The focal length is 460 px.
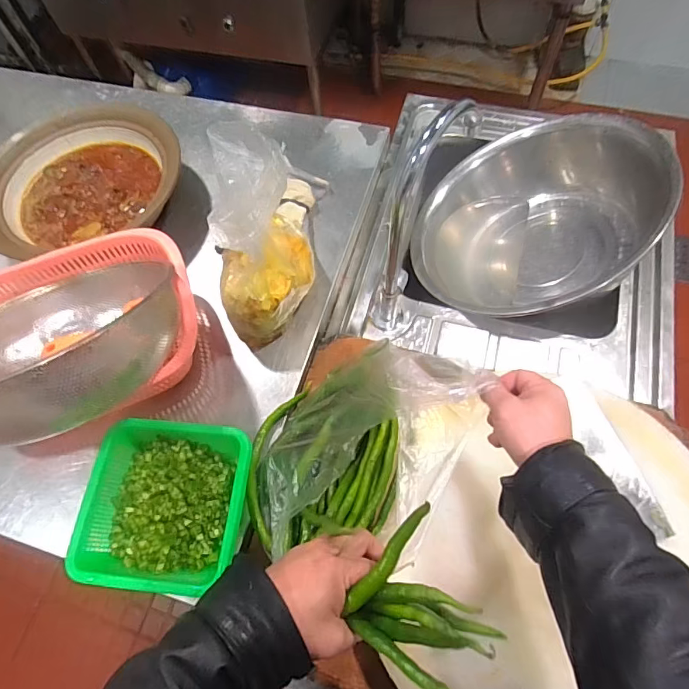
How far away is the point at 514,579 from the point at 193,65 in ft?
7.075

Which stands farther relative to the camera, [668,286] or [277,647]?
[668,286]

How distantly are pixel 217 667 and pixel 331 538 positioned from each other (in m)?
0.131

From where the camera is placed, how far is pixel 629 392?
0.667m

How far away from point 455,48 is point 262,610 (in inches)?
99.75

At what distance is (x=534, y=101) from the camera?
1.880 meters

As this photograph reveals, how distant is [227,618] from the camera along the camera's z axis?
32.6 centimetres

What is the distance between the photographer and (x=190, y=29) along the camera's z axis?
5.165 feet

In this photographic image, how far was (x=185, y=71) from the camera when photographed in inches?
76.01

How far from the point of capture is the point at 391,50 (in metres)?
2.322

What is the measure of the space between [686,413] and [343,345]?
161.2cm

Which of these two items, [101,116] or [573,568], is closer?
[573,568]

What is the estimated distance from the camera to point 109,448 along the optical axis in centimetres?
54.4

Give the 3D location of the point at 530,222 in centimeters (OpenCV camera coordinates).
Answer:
(35.9, -23.5, 88.3)

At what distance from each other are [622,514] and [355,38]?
99.56 inches

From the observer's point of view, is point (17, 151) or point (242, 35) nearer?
point (17, 151)

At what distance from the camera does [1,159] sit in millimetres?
769

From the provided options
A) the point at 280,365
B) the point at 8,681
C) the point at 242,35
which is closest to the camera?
the point at 280,365

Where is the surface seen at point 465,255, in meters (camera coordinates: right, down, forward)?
(0.238, -0.176, 0.902)

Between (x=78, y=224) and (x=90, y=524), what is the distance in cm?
47.7

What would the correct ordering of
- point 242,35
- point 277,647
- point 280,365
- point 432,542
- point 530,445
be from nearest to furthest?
point 277,647 < point 530,445 < point 432,542 < point 280,365 < point 242,35

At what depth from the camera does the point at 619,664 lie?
29.2cm

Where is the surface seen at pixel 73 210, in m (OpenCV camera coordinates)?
(-0.446, -0.220, 0.755)
